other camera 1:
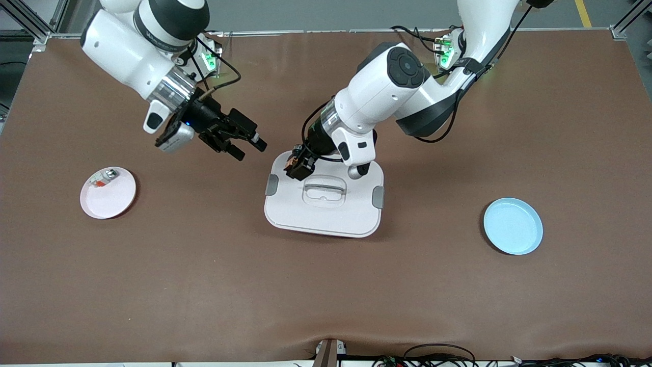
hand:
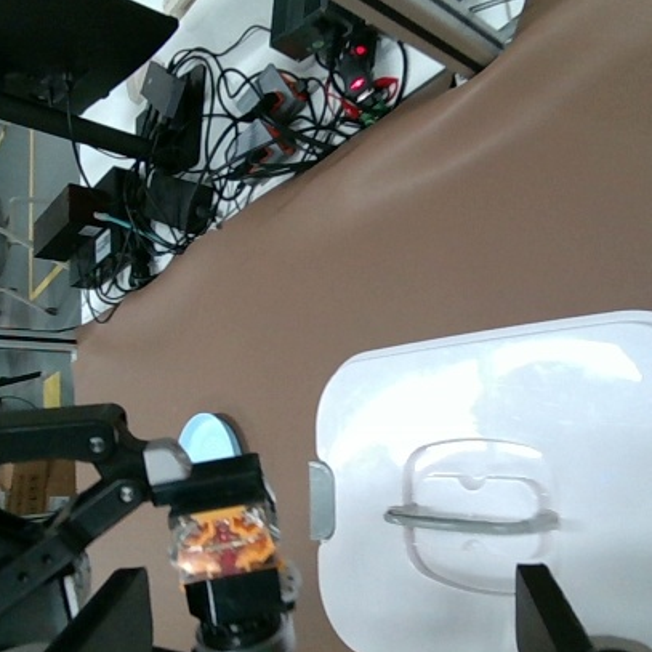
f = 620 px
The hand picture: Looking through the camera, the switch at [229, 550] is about 23.5 centimetres away.
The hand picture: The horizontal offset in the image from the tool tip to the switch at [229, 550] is 4.3 centimetres left.
